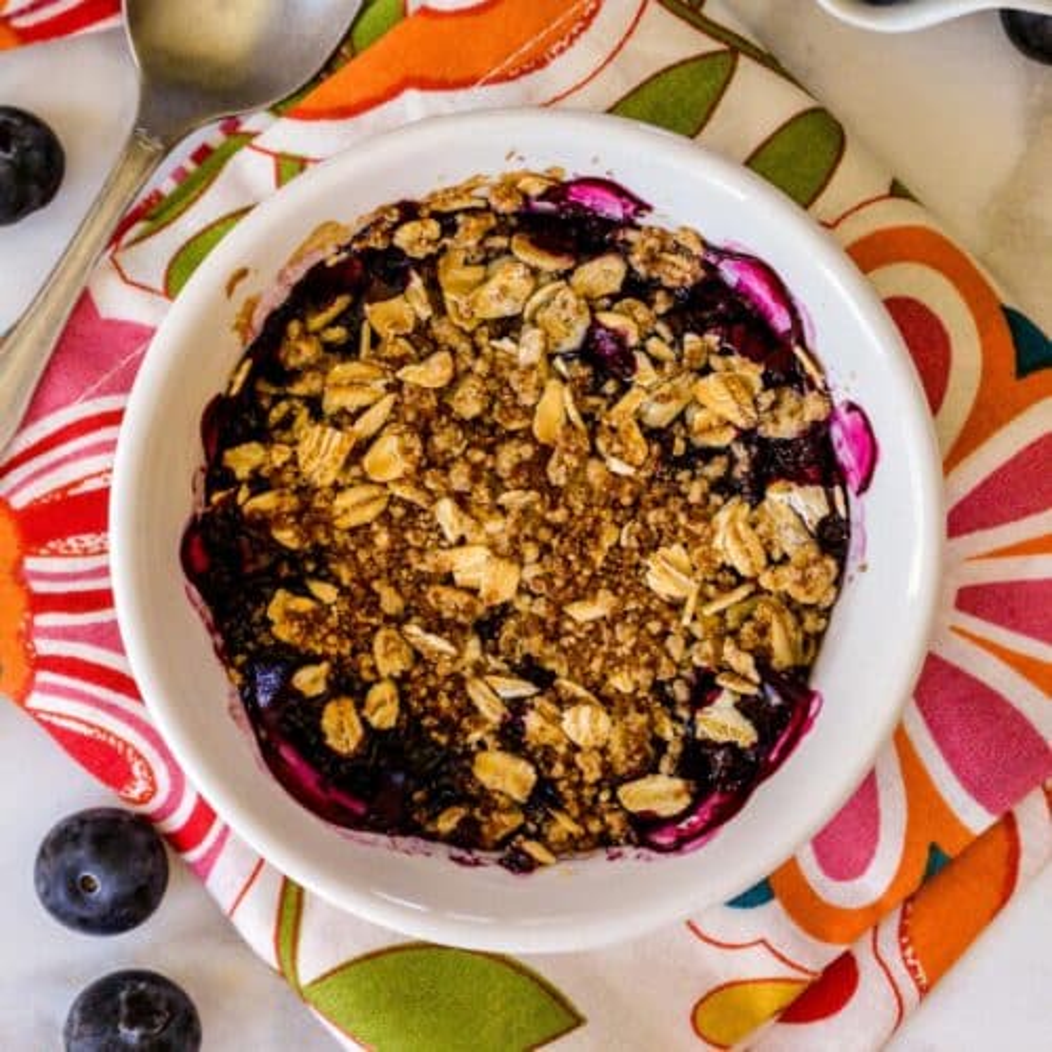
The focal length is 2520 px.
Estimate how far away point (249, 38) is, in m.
0.308
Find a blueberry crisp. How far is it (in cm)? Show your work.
Position in the image: (524, 524)
Edge pixels: (512, 865), (531, 177)
Size in pixels = √((531 - 512)² + (865 - 177)²) = 688 px
Real size ≈ 8.1 cm
Depth = focal length · real size / size in pixels = 2520 · 8.1 / 688 = 29.7 cm
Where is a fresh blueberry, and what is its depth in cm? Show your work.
Position in the image: (102, 872)
Edge pixels: (36, 886), (167, 857)
Size in pixels = √((167 - 36)² + (886 - 857)²) = 134 px
Real size ≈ 1.6 cm
Depth = focal length · real size / size in pixels = 2520 · 1.6 / 134 = 30.1 cm
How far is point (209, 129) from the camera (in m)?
0.311
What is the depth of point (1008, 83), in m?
0.309
